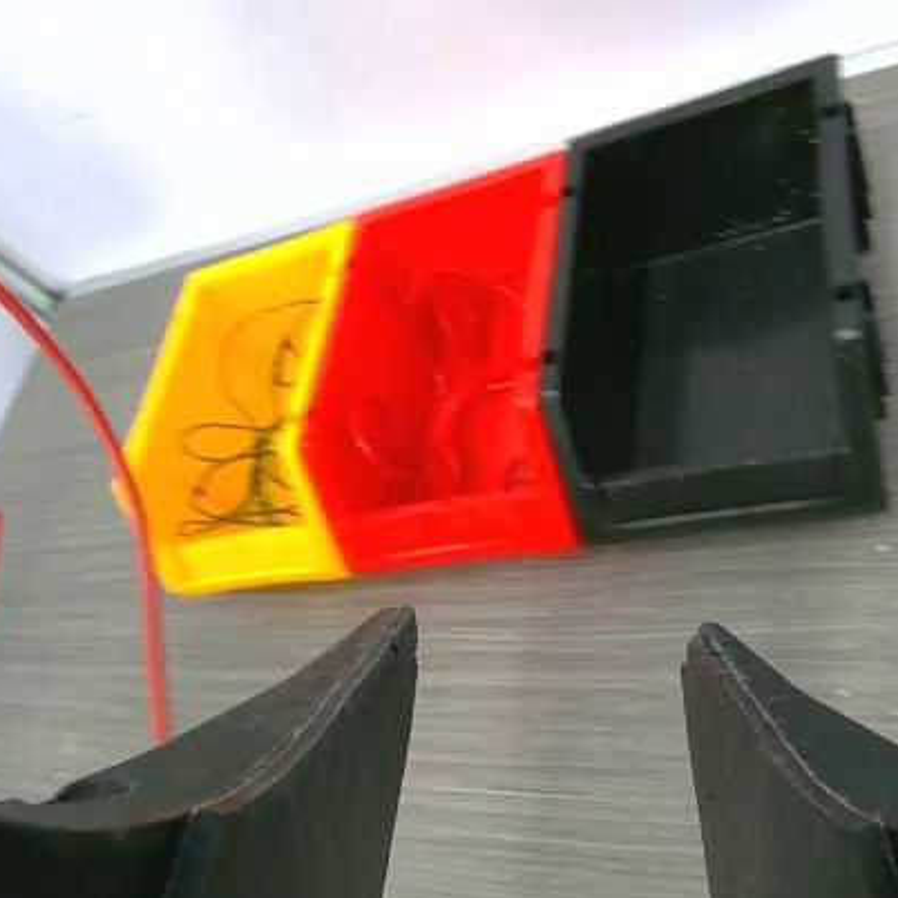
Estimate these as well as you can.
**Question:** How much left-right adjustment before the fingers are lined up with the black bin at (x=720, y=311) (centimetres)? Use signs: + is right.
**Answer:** +7.6

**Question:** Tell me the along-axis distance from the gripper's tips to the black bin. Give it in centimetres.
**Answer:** 26.0

